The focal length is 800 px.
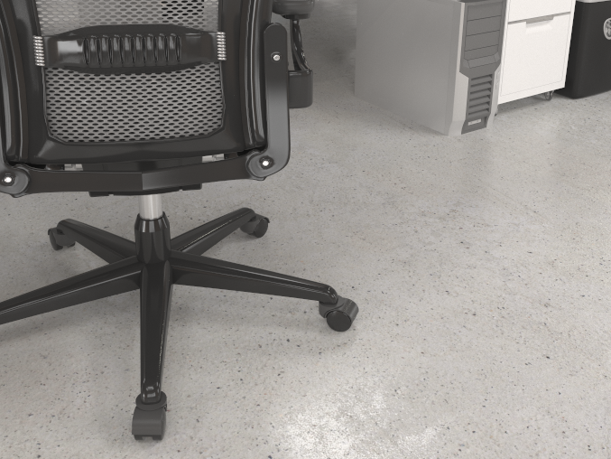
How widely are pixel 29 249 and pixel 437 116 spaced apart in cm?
138

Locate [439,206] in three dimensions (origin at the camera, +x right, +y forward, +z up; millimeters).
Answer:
(367, 2167, 62)

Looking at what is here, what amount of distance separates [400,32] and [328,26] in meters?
1.43

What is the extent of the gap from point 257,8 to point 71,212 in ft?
3.51

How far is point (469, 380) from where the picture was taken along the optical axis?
151cm

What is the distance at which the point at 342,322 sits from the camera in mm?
1632

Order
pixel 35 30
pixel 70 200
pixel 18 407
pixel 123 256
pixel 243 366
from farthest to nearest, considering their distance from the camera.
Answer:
pixel 70 200 > pixel 123 256 > pixel 243 366 > pixel 18 407 > pixel 35 30

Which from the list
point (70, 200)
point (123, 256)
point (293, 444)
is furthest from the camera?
point (70, 200)

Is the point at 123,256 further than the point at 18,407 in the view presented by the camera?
Yes

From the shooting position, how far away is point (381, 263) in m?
1.89

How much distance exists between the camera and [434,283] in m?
1.81

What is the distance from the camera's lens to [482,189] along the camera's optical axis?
7.44 feet

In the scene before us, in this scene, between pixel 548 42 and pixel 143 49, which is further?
pixel 548 42

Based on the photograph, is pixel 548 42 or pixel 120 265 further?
pixel 548 42

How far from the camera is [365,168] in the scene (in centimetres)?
240

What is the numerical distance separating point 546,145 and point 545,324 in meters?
1.08

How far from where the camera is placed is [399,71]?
2772 mm

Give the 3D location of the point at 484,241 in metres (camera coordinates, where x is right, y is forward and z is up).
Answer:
(0.45, 1.99, -0.03)

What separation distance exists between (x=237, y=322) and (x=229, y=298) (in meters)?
0.09

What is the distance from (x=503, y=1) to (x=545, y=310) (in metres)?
1.25

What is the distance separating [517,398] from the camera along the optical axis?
1463 millimetres

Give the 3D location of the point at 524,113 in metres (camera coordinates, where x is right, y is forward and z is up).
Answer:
(0.81, 2.87, 0.42)

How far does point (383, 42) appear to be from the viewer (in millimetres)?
2799
